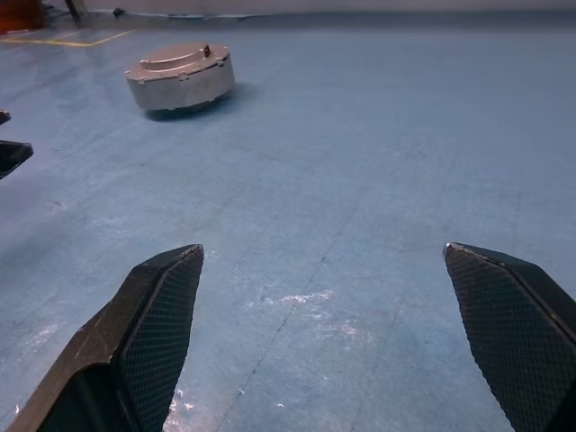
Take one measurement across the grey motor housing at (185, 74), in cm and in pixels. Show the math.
Real span ≈ 9.4 cm
Opposite edges: (130, 85), (231, 66)
Span in pixels = √((231 − 130)² + (85 − 66)²) = 103 px
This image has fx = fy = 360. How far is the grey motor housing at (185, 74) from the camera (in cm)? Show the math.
Distance from the camera = focal length × real span ÷ span in pixels = 360 × 9.4 ÷ 103 = 32.9 cm
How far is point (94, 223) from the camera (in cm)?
23.8
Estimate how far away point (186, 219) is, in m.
0.226
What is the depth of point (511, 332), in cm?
7.3
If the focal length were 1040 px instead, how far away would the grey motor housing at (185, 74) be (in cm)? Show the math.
Distance from the camera = focal length × real span ÷ span in pixels = 1040 × 9.4 ÷ 103 = 94.9 cm
